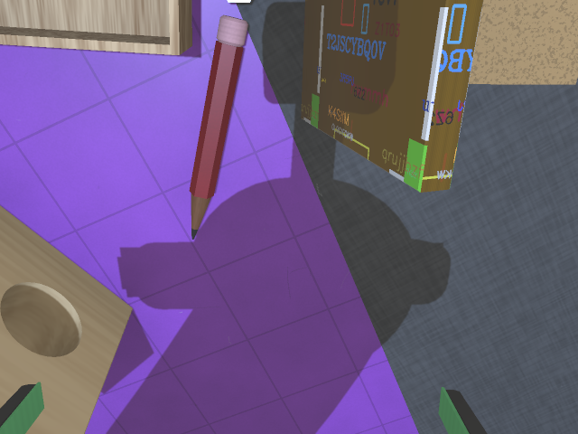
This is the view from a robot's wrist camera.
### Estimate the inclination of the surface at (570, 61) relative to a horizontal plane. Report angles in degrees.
about 0°

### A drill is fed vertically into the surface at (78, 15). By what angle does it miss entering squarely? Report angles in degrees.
about 0°

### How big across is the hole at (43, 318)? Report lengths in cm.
about 3.3 centimeters

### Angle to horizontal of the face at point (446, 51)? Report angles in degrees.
about 14°

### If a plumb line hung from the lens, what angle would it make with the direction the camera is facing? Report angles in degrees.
about 25°

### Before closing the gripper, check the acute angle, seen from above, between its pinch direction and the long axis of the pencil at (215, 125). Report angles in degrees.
about 76°

